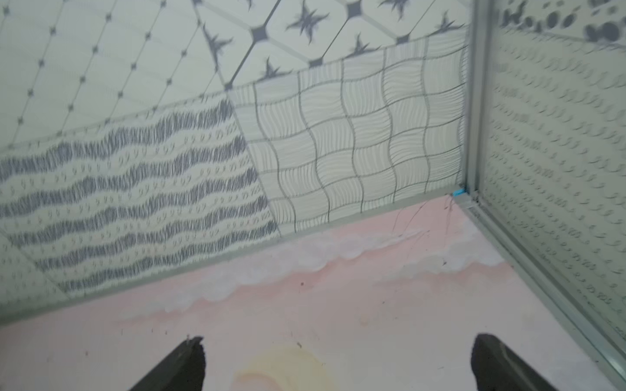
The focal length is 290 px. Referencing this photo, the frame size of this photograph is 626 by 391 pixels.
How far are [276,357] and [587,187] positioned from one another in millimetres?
430

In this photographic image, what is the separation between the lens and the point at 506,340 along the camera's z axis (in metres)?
0.32

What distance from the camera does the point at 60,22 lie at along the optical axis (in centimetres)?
39.7

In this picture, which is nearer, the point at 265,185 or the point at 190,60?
the point at 190,60

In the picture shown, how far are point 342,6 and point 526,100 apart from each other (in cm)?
28.9

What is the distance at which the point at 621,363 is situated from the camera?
0.29 meters

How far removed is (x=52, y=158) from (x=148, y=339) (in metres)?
0.29

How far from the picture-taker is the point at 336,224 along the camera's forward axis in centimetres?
54.2

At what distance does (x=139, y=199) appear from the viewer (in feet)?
1.68

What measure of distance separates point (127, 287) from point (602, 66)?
2.425 ft

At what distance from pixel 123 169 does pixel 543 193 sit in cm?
64.2

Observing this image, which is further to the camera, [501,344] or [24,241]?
[24,241]

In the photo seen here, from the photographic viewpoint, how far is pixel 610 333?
1.039ft

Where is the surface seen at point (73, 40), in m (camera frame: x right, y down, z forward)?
(-0.315, -0.192, 0.407)

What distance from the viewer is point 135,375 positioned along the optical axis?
41.2 centimetres

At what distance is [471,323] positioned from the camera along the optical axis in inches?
13.57

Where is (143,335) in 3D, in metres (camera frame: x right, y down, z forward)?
(-0.248, 0.193, 0.459)

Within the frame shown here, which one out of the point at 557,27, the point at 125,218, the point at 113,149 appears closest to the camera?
the point at 557,27

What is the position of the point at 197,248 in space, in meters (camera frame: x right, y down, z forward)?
(-0.212, 0.091, 0.566)

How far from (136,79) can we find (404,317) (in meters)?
0.48

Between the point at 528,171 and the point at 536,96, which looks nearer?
the point at 536,96

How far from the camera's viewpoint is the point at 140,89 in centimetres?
43.7

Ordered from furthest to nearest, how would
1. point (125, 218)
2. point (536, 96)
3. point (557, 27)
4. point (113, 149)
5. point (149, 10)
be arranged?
point (125, 218)
point (113, 149)
point (149, 10)
point (536, 96)
point (557, 27)
